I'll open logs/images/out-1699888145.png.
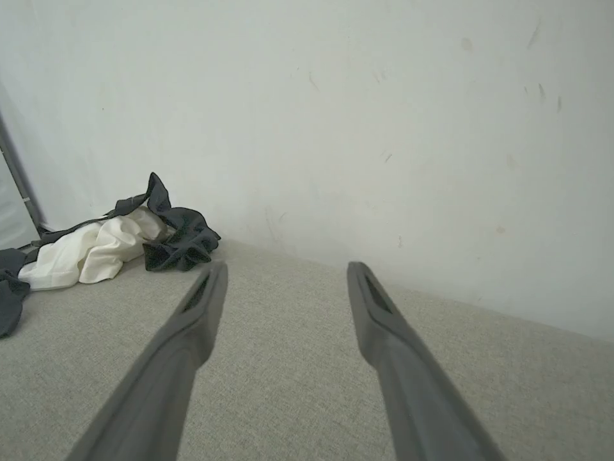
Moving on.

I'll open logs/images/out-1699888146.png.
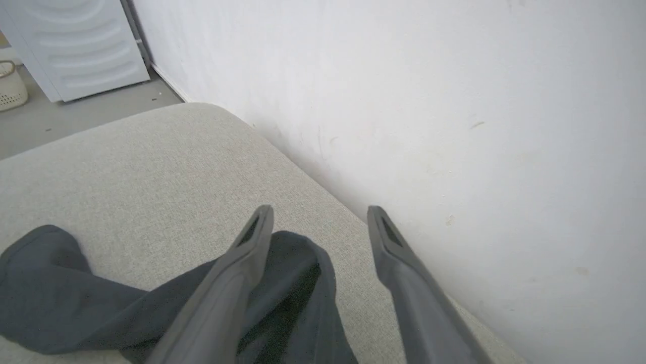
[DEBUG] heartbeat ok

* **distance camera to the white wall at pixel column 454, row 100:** 23.6 centimetres
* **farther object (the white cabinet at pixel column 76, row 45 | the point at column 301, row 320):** the white cabinet at pixel column 76, row 45
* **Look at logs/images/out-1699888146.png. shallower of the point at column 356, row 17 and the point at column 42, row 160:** the point at column 356, row 17
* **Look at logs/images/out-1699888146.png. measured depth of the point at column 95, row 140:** 38.9 centimetres
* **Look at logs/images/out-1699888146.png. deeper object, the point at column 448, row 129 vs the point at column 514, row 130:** the point at column 448, row 129
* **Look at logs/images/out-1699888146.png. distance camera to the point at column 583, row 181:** 18.7 centimetres
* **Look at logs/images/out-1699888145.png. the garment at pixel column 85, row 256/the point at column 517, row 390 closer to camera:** the point at column 517, row 390
